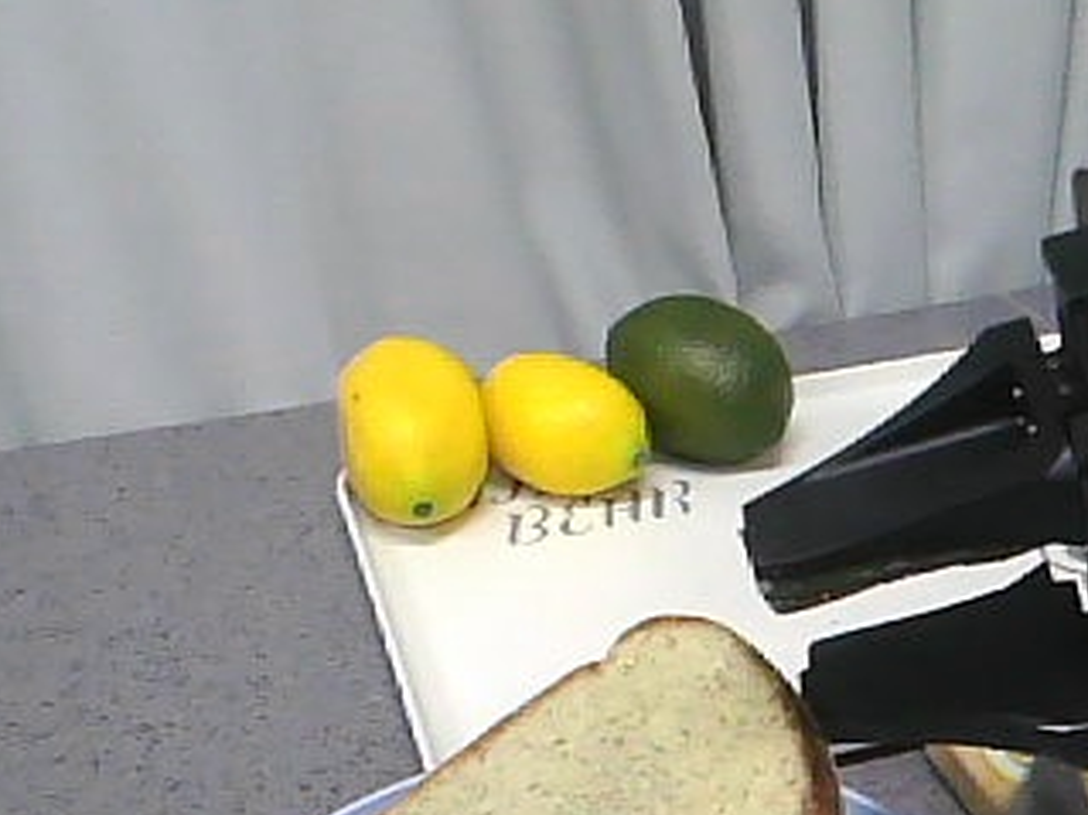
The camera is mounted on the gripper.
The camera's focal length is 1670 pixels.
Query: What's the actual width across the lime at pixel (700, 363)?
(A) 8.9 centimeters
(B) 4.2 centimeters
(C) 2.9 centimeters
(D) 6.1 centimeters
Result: D
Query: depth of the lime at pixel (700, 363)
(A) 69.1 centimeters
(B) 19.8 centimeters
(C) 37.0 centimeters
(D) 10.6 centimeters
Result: A
